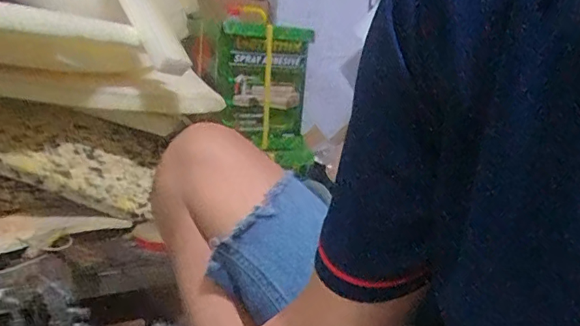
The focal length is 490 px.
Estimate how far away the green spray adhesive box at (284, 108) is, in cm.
118.5
